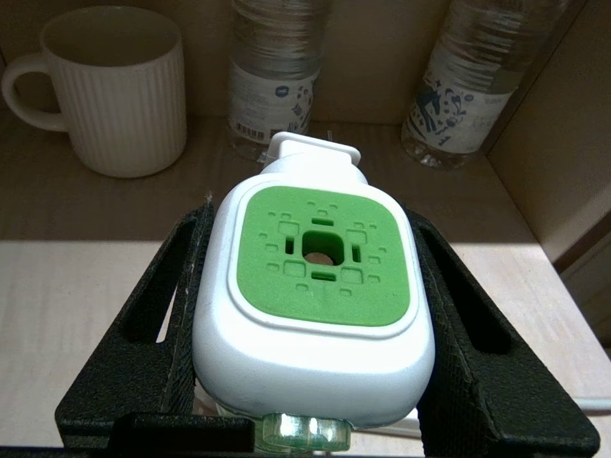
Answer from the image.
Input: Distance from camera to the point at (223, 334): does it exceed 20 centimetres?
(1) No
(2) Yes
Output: 1
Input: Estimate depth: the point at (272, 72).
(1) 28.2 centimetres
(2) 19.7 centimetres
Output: 1
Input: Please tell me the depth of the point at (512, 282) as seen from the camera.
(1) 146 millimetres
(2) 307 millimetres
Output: 2
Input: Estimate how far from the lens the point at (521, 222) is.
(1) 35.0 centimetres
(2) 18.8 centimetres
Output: 1
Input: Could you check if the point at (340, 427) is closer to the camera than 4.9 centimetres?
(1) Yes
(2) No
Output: 2
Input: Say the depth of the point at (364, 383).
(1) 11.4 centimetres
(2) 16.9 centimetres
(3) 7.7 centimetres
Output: 3
